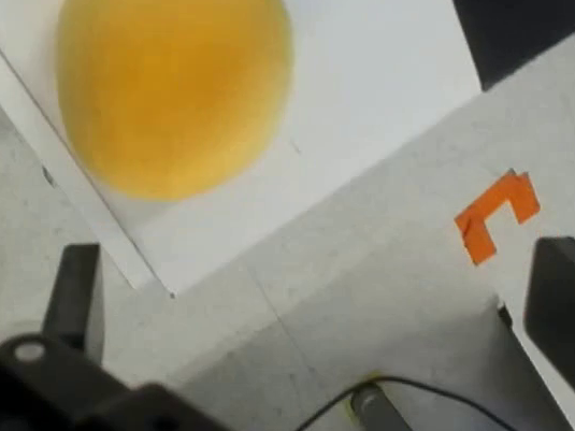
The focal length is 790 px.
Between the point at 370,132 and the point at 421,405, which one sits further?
the point at 421,405

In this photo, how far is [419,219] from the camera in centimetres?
141.6

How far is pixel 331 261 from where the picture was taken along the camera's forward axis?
1.378 meters

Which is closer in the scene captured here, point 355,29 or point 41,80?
point 41,80

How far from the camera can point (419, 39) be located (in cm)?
25.7

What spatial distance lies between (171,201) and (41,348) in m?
0.135

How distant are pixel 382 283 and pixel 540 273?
50.38 inches

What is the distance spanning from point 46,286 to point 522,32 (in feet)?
3.224

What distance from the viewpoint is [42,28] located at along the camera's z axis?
0.217 m

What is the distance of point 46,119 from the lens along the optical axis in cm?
22.4

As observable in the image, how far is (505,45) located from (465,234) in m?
1.225

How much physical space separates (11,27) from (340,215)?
114.8 centimetres

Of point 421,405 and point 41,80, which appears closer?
point 41,80

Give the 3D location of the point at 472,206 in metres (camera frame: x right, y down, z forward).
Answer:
(0.320, -0.017, 1.448)

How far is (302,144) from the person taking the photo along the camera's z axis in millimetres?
256

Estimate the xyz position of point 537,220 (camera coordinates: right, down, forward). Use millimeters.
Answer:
(450, 8, 1520)

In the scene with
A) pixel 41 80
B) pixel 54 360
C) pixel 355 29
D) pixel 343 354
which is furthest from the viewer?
pixel 343 354

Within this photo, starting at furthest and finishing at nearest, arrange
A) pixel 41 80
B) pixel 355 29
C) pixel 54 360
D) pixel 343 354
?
1. pixel 343 354
2. pixel 355 29
3. pixel 41 80
4. pixel 54 360

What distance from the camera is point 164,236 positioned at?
0.249m

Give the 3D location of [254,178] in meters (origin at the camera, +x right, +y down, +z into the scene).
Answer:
(-0.011, -0.012, 0.253)

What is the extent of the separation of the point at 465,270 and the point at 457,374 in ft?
0.748

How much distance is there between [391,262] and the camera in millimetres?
1430

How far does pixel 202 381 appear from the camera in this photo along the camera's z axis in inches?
53.79
